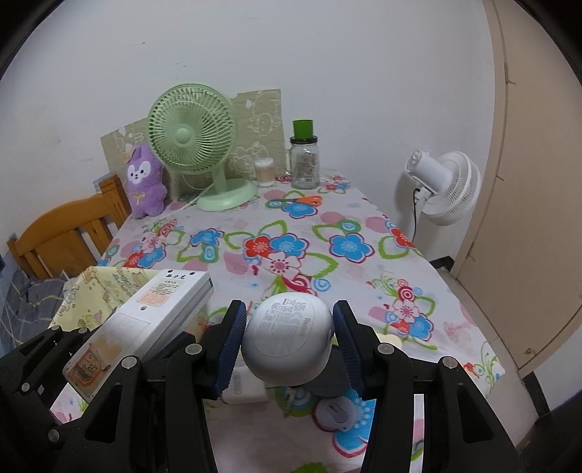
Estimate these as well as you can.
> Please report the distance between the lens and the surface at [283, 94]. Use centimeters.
54.1 centimeters
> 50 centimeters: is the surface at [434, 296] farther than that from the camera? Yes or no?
No
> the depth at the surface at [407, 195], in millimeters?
840 millimeters
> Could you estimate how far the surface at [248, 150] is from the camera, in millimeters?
629 millimeters
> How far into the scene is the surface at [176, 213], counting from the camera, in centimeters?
55.8 centimeters
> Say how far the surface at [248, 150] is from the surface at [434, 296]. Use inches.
24.2 inches
